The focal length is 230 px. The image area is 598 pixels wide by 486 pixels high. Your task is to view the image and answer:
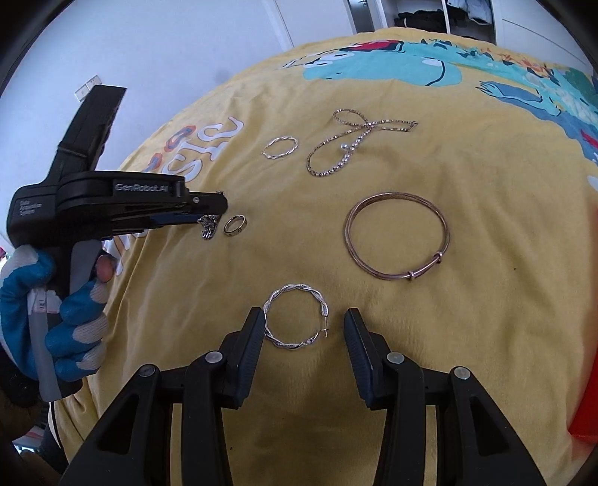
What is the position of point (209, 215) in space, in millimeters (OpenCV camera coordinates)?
(-86, -36, 195)

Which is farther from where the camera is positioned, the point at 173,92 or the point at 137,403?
the point at 173,92

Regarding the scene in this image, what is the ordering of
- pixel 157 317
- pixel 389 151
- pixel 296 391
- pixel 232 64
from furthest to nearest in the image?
pixel 232 64
pixel 389 151
pixel 157 317
pixel 296 391

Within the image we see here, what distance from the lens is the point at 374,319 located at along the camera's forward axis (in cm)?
11.2

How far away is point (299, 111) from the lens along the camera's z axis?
25.9 cm

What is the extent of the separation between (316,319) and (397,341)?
0.146 feet

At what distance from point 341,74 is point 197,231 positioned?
1.149ft

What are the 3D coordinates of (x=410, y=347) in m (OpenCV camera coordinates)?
(0.052, 0.045, 0.098)

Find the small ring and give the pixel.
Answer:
(234, 224)

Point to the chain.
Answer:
[355,144]

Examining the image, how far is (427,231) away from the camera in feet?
0.420

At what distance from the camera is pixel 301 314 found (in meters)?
0.125

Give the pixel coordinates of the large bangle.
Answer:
[396, 236]

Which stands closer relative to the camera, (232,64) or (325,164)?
(325,164)

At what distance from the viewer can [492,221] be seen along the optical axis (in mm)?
114

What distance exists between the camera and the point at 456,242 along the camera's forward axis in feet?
0.385

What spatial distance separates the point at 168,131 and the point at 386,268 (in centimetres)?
62.5

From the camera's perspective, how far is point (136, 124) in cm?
97.2

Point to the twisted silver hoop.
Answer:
[295, 318]

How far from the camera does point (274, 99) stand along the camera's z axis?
31.2 centimetres
